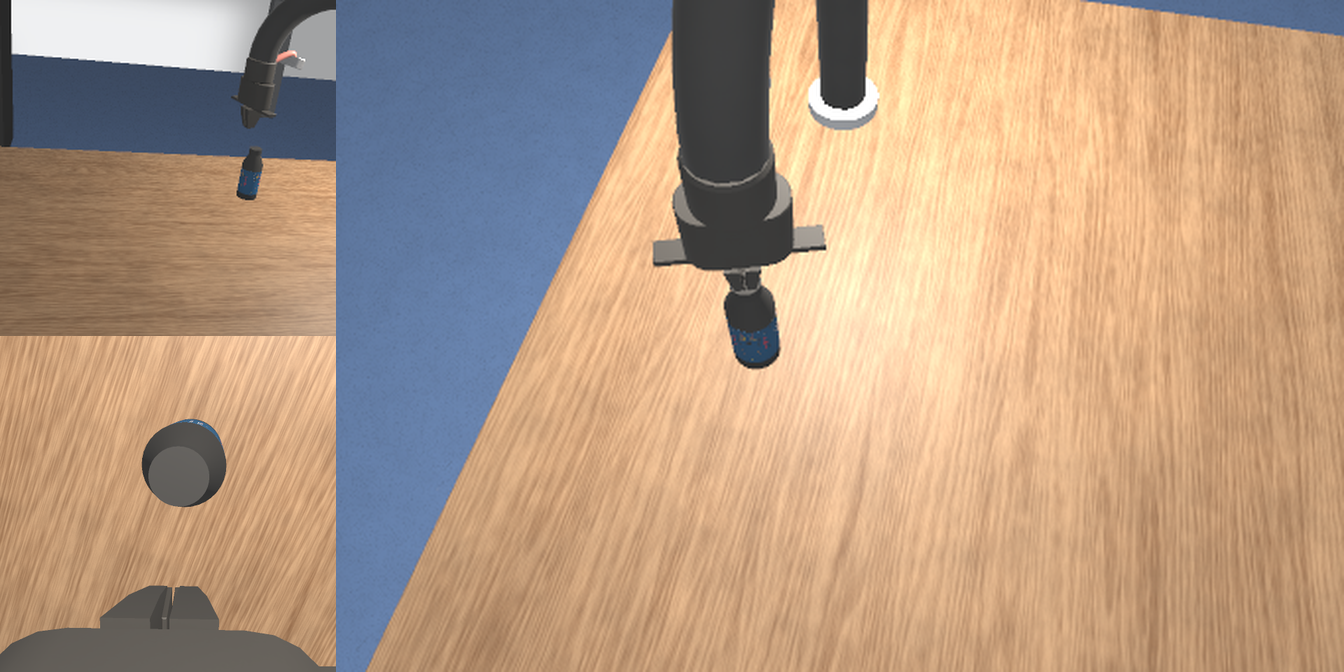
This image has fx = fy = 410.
Question: I want to know how far the bottle located at (184,463) is from the camera. I need it in m. Return JSON.
Answer: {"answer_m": 0.199}

Question: I want to know how far the point at (333,512) is from the camera. I need it in m. Return JSON.
Answer: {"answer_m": 0.324}

Question: I want to know how far the point at (287,416) is from the camera. I need it in m. Return JSON.
Answer: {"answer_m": 0.310}

Question: I want to know how far the point at (272,436) is from the camera. I need it in m. Return JSON.
Answer: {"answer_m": 0.315}

Question: I want to know how far the point at (211,434) is from the camera. I need it in m. Return JSON.
Answer: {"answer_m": 0.231}

Question: I want to know how far the point at (250,422) is from the camera. I need it in m. Return JSON.
Answer: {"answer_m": 0.314}

